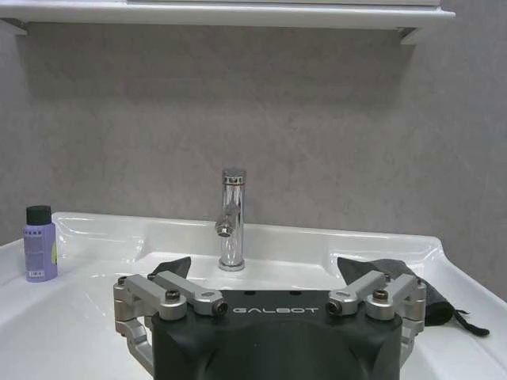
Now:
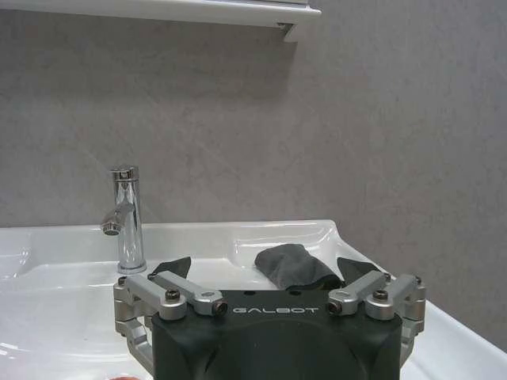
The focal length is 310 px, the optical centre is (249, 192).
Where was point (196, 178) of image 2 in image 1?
[296, 183]
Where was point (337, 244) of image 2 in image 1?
[442, 264]
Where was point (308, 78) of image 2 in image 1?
[424, 84]
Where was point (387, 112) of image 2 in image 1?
out of view
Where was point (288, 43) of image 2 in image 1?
[405, 45]
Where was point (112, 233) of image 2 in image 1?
[225, 235]
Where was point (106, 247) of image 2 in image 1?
[208, 242]
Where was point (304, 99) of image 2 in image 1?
[417, 106]
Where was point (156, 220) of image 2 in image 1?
[254, 221]
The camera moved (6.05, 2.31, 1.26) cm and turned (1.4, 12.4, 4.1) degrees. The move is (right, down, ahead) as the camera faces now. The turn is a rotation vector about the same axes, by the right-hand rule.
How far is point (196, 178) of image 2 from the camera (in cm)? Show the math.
In image 1: (296, 183)
Lens distortion: small
With the camera's turn undone = (296, 183) rotated by (-1.4, -12.4, -4.1) degrees = (228, 190)
Disparity in x = 228 − 196 = 32 px
Pixels from centre = 228 − 249 = -21 px
Depth = (focal length × move right − pixels from centre × move ahead) ÷ disparity = (310 × 6.05 − (-21) × 1.26) ÷ 32 = (1875.5 − (-26.46)) ÷ 32 = 1901.96 ÷ 32 = 59.4 cm
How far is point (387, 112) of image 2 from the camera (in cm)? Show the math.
In image 1: out of view, so can't triangulate
Depth by eye ≈ 62.5 cm
